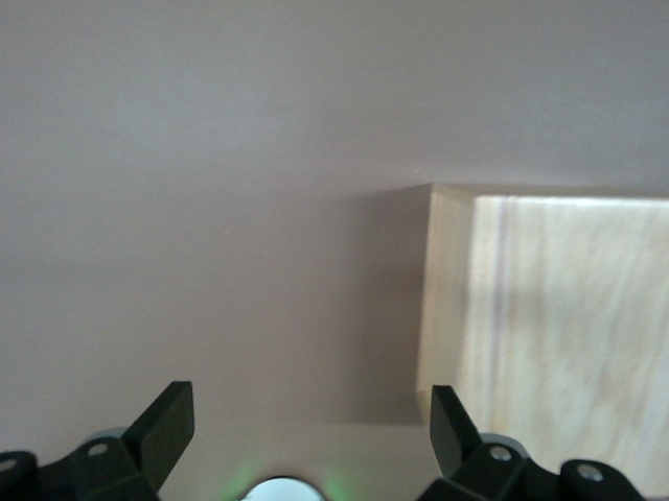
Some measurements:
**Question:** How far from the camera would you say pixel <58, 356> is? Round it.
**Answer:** 67 centimeters

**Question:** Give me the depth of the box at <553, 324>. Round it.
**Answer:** 42 centimeters

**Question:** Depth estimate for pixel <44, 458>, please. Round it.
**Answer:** 71 centimeters

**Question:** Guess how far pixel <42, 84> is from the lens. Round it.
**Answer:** 58 centimeters

